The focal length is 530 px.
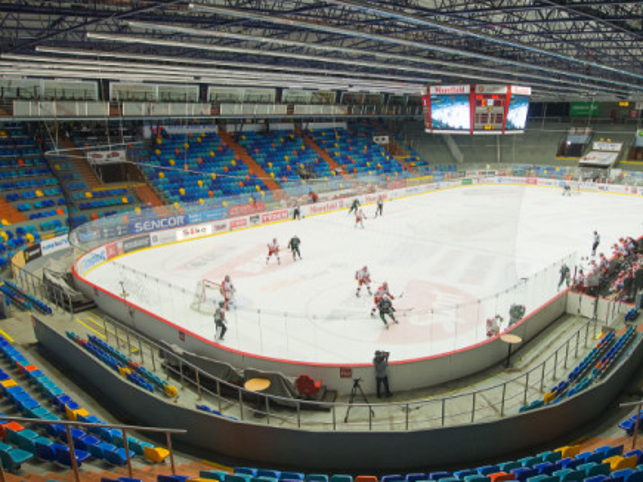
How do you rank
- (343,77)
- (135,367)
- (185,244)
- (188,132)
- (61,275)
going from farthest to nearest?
(188,132)
(343,77)
(185,244)
(61,275)
(135,367)

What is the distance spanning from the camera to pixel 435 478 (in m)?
7.90

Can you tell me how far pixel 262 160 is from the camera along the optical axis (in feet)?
133

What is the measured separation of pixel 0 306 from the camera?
1571 cm

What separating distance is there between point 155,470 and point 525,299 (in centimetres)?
1016

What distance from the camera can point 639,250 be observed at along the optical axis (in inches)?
760

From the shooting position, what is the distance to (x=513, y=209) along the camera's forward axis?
3163 centimetres

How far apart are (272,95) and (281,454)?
3275 centimetres

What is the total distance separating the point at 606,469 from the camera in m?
6.13

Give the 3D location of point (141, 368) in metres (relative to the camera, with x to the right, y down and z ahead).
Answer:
(-3.84, 2.78, 11.87)

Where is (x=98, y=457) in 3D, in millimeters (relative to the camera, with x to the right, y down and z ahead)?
(-3293, 3249, 8249)

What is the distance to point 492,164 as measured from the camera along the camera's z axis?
45.9 metres

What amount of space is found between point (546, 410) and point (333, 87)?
30822mm

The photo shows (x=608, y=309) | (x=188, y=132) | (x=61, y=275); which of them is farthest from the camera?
(x=188, y=132)

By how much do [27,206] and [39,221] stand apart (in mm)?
2185

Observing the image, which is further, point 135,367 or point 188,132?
point 188,132

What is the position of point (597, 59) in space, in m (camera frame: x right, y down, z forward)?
(15.05, -9.87, 27.36)

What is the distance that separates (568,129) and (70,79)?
1673 inches

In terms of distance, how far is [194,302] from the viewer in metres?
16.0

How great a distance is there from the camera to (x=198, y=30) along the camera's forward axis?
595 inches

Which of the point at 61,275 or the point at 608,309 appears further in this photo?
the point at 61,275

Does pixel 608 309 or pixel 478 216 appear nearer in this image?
pixel 608 309

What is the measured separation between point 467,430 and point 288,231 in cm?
1935
